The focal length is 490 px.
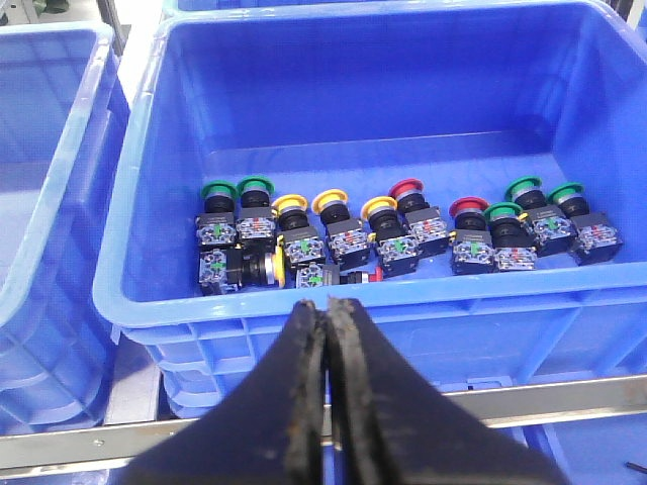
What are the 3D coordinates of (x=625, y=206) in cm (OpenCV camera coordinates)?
(27.5, -1.2, 45.6)

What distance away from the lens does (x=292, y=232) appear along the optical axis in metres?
0.464

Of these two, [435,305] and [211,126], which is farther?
[211,126]

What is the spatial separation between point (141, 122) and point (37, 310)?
14.8 cm

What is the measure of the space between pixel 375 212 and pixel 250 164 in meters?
0.166

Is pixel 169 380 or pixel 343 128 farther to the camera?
pixel 343 128

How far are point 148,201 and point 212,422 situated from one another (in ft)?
0.985

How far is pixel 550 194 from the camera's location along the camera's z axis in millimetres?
497

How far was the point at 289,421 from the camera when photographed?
0.066 meters

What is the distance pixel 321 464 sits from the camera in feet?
0.275

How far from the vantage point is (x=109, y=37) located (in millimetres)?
445

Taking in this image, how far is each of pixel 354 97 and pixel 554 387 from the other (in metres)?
0.338

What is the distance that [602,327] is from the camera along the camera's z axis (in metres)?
0.341

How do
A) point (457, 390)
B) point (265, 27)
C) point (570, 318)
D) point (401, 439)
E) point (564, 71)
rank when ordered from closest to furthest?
point (401, 439)
point (570, 318)
point (457, 390)
point (265, 27)
point (564, 71)

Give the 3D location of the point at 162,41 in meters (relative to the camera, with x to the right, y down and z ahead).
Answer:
(-0.143, -0.157, 0.441)

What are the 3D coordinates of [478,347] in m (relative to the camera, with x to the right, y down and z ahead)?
(0.108, 0.089, 0.347)

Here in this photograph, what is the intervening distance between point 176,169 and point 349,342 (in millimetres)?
371

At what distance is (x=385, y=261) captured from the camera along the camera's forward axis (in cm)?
45.2

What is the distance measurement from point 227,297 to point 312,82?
1.030 feet

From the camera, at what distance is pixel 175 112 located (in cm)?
44.8

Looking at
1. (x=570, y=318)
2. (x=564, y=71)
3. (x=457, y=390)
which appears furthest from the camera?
(x=564, y=71)

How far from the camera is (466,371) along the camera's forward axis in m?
0.378

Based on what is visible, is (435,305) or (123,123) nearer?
(435,305)
